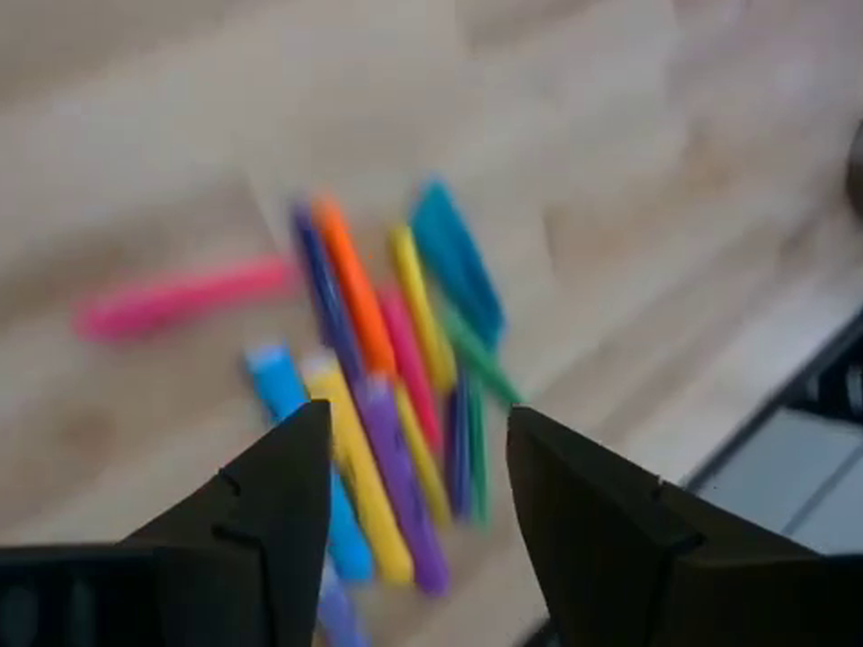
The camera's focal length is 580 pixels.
Operator: Is the yellow marker at column 322, row 376 found on the right side of the jaws from the camera's view? Yes or no?
Robot: no
Operator: Along the gripper's forward direction, how far do the fingertips have left to the yellow-orange marker at column 430, row 335?
Robot: 165 millimetres
Operator: State whether the yellow-orange marker at column 430, row 335 appears left or right of the gripper.
Robot: right
Operator: How far is the pink marker at column 398, row 322 in front of your fingers, counting only the gripper's forward direction?
Robot: 158 millimetres
Operator: What forward advance puts the fingertips level with the yellow marker at column 322, row 376?
Robot: 130 millimetres
